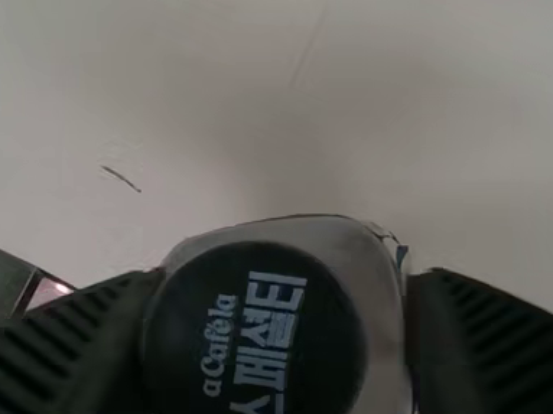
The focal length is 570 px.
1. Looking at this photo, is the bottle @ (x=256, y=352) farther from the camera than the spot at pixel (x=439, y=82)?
nope
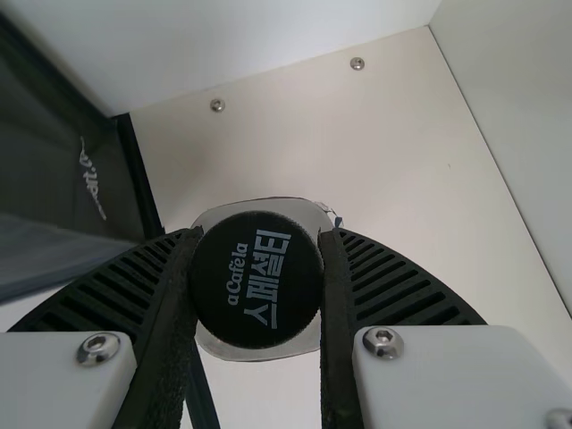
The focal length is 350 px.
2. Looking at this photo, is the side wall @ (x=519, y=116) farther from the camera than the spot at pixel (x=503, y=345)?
yep
